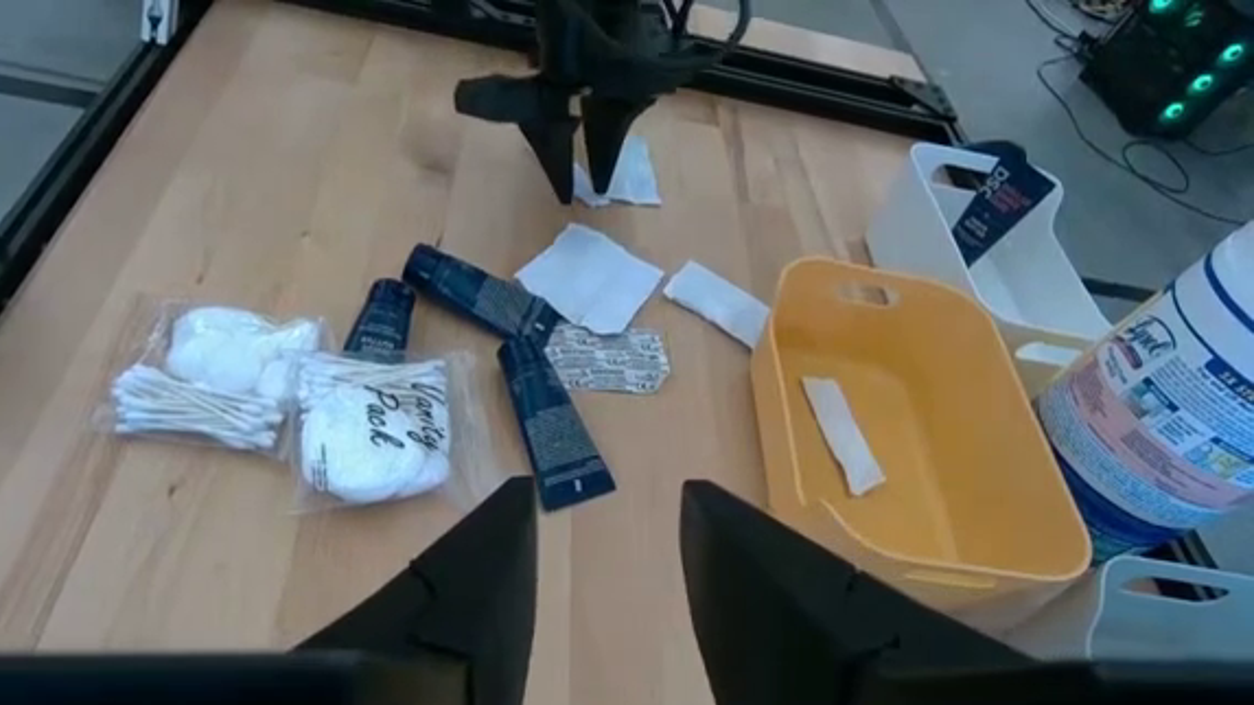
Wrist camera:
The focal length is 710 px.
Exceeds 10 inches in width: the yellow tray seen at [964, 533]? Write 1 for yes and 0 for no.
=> 0
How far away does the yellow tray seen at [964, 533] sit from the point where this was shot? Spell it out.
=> seventeen inches
